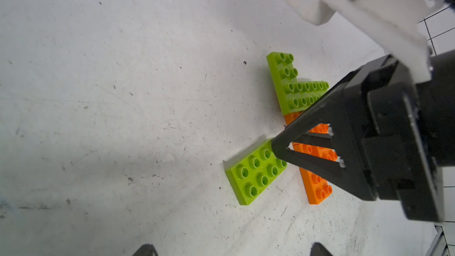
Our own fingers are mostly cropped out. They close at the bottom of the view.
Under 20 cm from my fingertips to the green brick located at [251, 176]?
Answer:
yes
